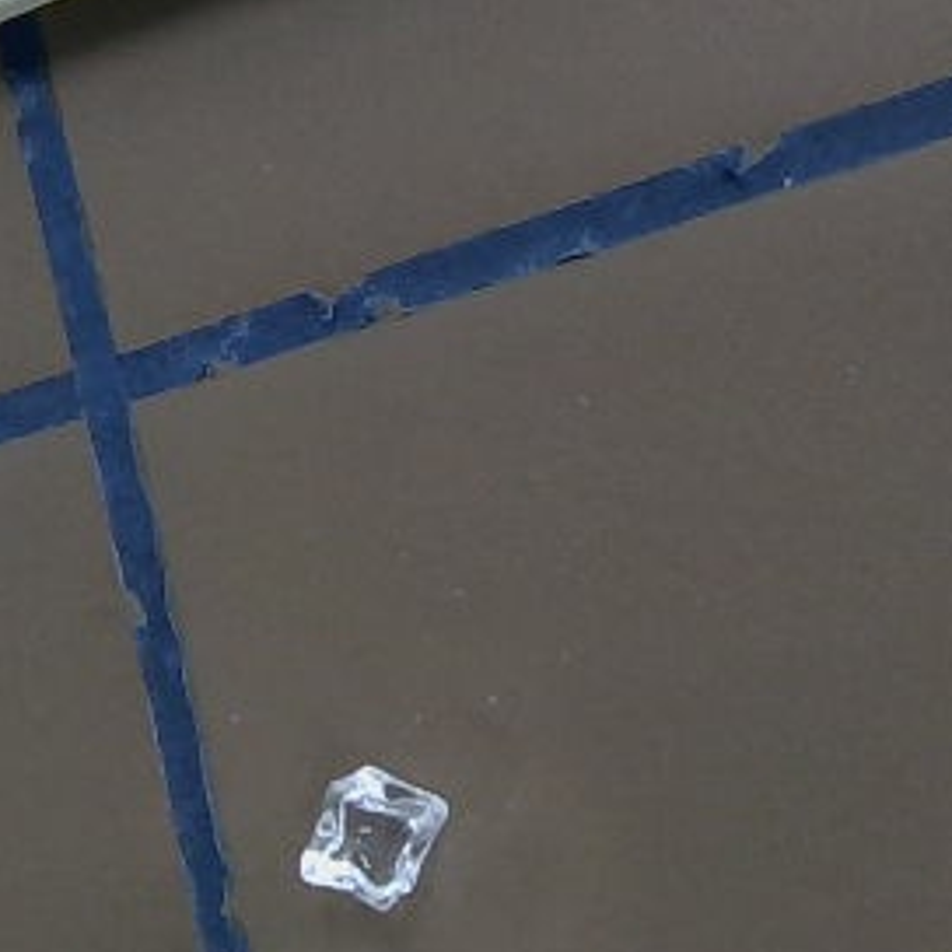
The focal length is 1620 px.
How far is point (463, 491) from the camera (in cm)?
29.7
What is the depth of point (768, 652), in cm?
27.9
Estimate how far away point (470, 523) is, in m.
0.30
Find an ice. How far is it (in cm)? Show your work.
Pixel: (376, 838)
Edges: (347, 889), (398, 778)
Size in the image = √((398 − 347)² + (889 − 778)²) = 122 px
Physical size ≈ 2.3 cm
Distance = focal length × physical size / size in the image = 1620 × 2.3 / 122 = 30.5 cm
